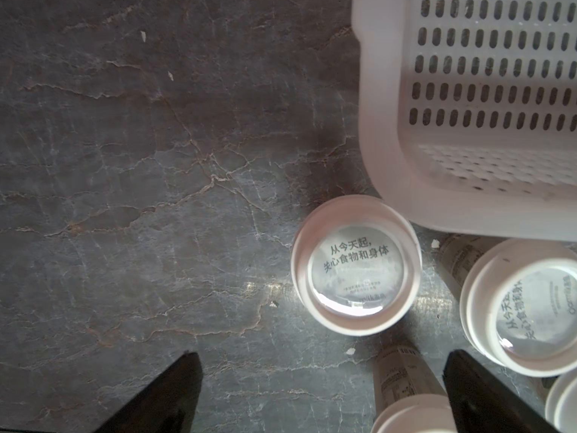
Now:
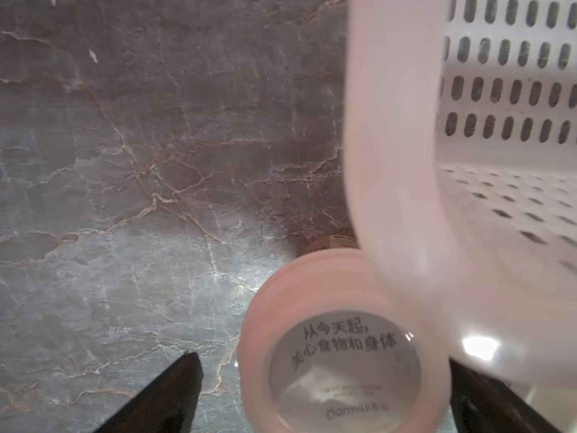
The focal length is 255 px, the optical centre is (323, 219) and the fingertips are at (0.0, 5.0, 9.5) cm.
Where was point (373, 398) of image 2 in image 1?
[375, 290]
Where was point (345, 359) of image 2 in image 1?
[357, 266]
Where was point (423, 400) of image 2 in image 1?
[405, 285]
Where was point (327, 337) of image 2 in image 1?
[345, 252]
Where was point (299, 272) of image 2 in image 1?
[325, 210]
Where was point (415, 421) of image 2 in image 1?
[401, 298]
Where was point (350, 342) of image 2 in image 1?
[360, 254]
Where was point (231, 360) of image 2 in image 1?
[268, 301]
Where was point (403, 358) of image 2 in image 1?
[393, 261]
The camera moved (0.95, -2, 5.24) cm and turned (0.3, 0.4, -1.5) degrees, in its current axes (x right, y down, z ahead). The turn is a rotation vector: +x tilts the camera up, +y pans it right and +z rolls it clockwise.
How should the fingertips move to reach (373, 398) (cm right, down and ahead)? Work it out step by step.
Match in image 1: (375, 290)
Lens distortion: small
Corrected for the turn = (375, 290) rotated by (-0.3, -0.4, 1.5) degrees = (371, 293)
Disparity in y = 293 − 398 = -105 px
Pixels from centre = 293 − 219 = 74 px
Depth = (focal length × move down − pixels from centre × move ahead) / disparity = (255 × (-2) − 74 × 5.24) / (-105) = (-510 − 387.76) / (-105) = -897.76 / (-105) = 8.6 cm
Right of the camera ≈ 1.7 cm
Down from the camera ≈ 5.6 cm
From the fingertips = (right, down, depth) − fingertips = (1.7, 5.6, 8.6) − (0.0, 5.0, 9.5) = (1.7, 0.6, -0.9) cm
Between the fingers? yes
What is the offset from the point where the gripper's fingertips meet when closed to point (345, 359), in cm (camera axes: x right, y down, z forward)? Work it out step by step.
Match in image 1: (357, 266)
Lens distortion: small
Corrected for the turn = (357, 266) rotated by (-0.3, -0.4, 1.5) degrees = (354, 268)
Disparity in y = 268 − 359 = -91 px
Pixels from centre = 268 − 219 = 49 px
Depth = (focal length × move down − pixels from centre × move ahead) / disparity = (255 × (-2) − 49 × 5.24) / (-91) = (-510 − 256.76) / (-91) = -766.76 / (-91) = 8.4 cm
Right of the camera ≈ 0.7 cm
Down from the camera ≈ 4.4 cm
From the fingertips = (right, down, depth) − fingertips = (0.7, 4.4, 8.4) − (0.0, 5.0, 9.5) = (0.7, -0.6, -1.1) cm
Between the fingers? maybe
